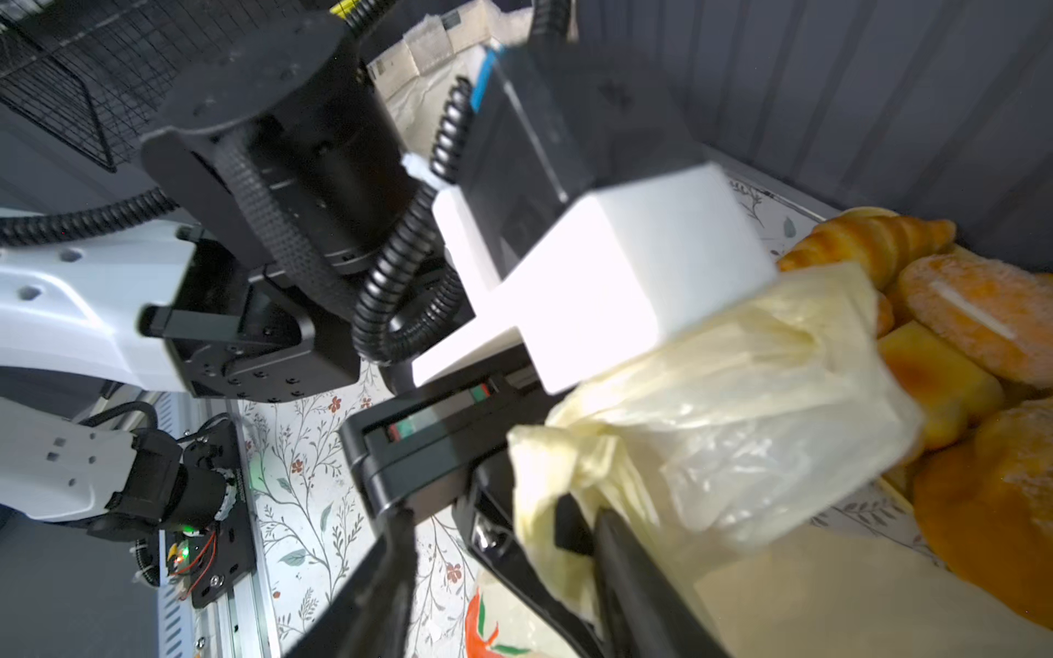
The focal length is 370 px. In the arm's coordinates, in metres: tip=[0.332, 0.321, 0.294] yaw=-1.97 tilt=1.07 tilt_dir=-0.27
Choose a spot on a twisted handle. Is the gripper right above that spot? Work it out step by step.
Twisted handle: pixel (574, 472)
Going straight down, the gripper lands at: (505, 532)
Gap right in the picture: about 0.020 m
Gap up in the picture: about 0.009 m
Picture right, in the arm's axes = (cos(yaw), sin(yaw)) = (cos(-1.97), sin(-1.97)) = (-0.389, -0.921)
Picture up, in the arm's axes = (-sin(yaw), cos(yaw)) = (0.921, -0.389)
Move = gap right * picture right + gap up * picture up = 0.020 * (-0.389, -0.921) + 0.009 * (0.921, -0.389) = (0.001, -0.022) m
New position = tip + move = (0.332, 0.321) + (0.001, -0.022) = (0.333, 0.299) m
Distance to move = sqrt(0.001^2 + (-0.022)^2) = 0.022 m
Lined up (within 0.02 m)? 0.022 >= 0.02, so no
